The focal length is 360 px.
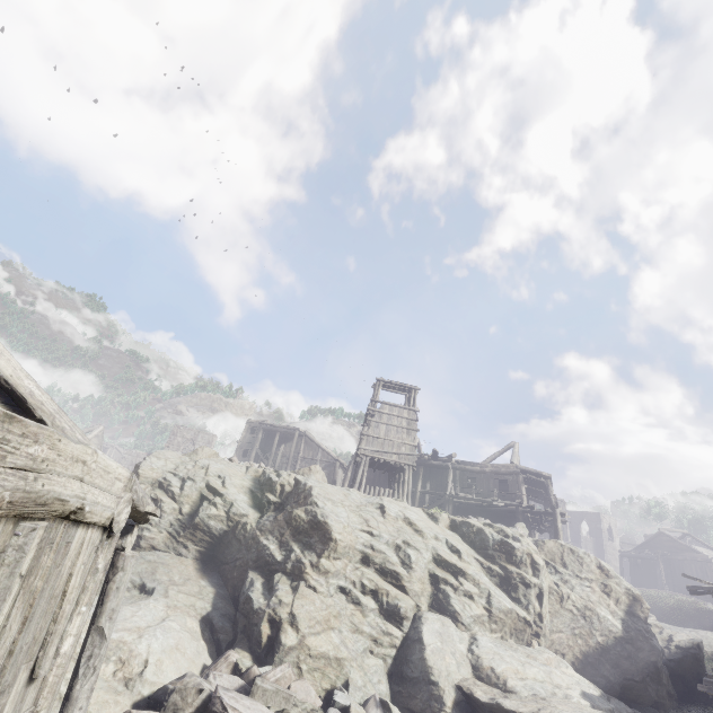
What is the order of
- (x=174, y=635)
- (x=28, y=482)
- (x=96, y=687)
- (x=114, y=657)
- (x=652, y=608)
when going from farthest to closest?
(x=652, y=608) → (x=174, y=635) → (x=114, y=657) → (x=96, y=687) → (x=28, y=482)

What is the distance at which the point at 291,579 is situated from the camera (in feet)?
37.1

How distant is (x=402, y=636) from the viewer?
1113cm

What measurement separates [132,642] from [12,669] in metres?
6.09

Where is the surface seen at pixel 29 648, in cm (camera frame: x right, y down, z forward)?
(-381, 343, 419)

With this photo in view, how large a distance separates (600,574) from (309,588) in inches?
543

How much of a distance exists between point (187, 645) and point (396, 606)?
608 centimetres

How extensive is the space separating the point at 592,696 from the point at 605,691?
4.90m

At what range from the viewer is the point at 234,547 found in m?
13.2

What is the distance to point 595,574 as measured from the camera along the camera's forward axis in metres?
16.2

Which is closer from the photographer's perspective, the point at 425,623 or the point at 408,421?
the point at 425,623

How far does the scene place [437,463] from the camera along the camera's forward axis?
92.6 ft

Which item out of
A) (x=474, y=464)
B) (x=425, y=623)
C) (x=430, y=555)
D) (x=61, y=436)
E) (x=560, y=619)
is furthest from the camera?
(x=474, y=464)

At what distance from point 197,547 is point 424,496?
784 inches

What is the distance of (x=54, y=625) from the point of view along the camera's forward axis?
448cm

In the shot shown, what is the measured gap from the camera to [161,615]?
10495 mm

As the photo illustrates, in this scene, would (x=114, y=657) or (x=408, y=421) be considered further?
(x=408, y=421)

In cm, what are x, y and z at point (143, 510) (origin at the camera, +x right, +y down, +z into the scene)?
(-402, 296, 681)

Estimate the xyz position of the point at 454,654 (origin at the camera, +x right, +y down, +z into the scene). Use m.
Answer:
(2.88, 8.86, 10.52)

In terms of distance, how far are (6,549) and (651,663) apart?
21.3 m

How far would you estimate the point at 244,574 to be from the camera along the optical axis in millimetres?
12302

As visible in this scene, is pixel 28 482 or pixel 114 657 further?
pixel 114 657

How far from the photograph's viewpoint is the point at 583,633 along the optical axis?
1454 cm
